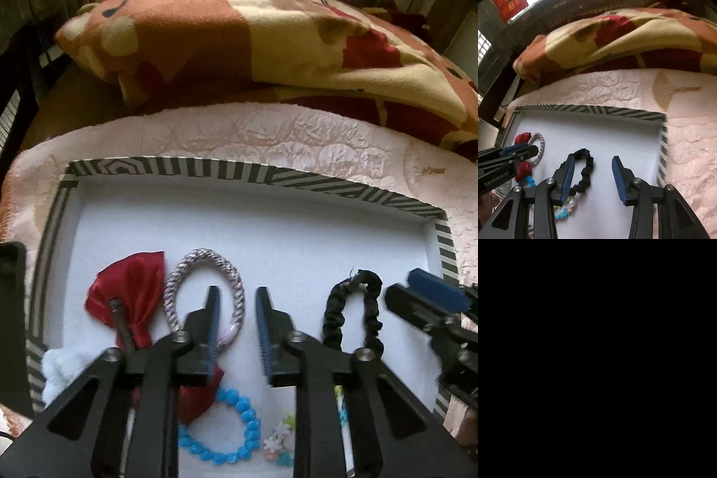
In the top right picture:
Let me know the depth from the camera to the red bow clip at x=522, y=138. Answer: Approximately 20.4 cm.
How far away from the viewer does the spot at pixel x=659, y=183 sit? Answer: Approximately 9.1 cm.
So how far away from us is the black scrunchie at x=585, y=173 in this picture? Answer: Approximately 13.7 cm.
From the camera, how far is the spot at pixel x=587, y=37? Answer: Approximately 17.2 cm.
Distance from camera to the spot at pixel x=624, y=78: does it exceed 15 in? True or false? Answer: False.
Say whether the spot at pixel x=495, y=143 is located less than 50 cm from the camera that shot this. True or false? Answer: True.
